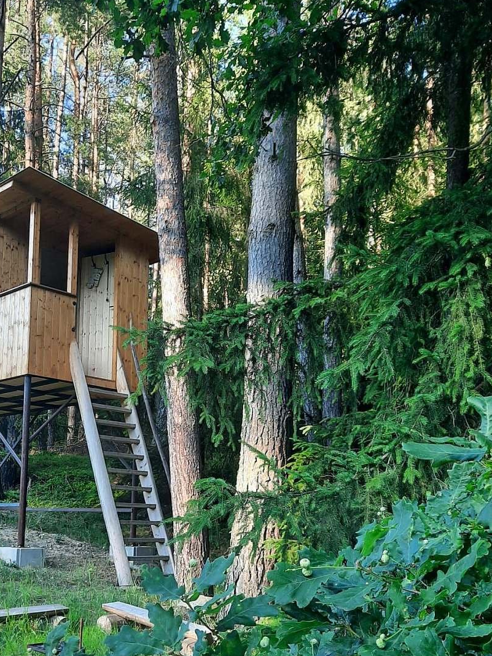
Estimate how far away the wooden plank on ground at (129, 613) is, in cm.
497.7
